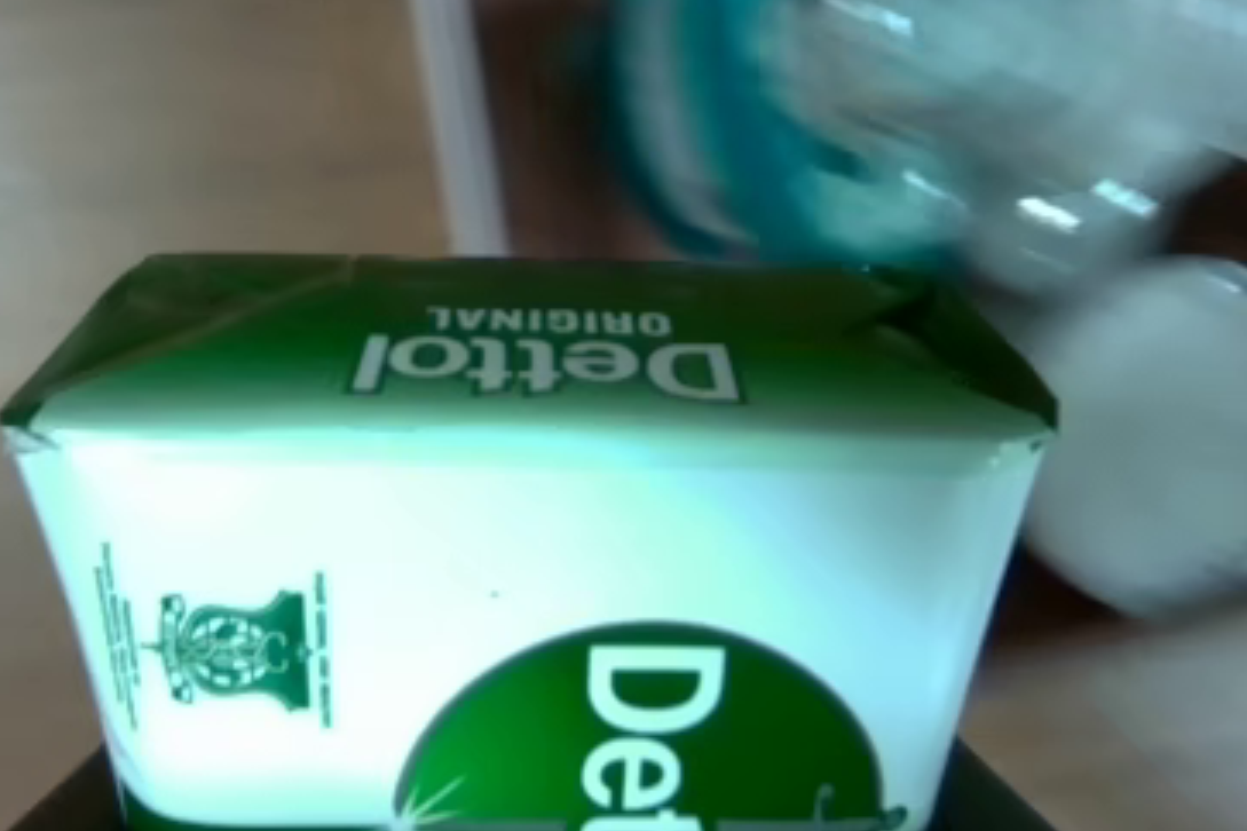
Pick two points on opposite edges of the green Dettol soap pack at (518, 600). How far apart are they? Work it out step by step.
Real size ≈ 5.0 cm
Edges: (66, 600), (991, 600)
Apparent size = 991 - 66 = 925 px
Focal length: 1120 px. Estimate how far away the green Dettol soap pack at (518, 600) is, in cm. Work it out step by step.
Distance = focal length × real size / apparent size = 1120 × 5.0 / 925 = 6.1 cm
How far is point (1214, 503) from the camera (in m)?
0.248
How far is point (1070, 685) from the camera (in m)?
0.340
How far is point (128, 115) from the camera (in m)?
0.292
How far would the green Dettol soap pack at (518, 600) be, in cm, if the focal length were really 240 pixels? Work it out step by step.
Distance = focal length × real size / apparent size = 240 × 5.0 / 925 = 1.3 cm
